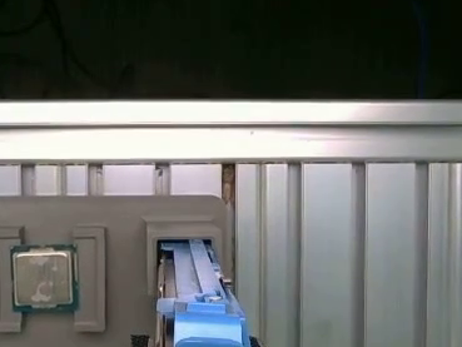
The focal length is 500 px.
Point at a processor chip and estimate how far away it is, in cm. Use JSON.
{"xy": [43, 271], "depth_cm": 27.5}
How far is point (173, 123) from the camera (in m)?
0.297
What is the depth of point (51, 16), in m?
1.114
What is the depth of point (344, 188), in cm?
30.2
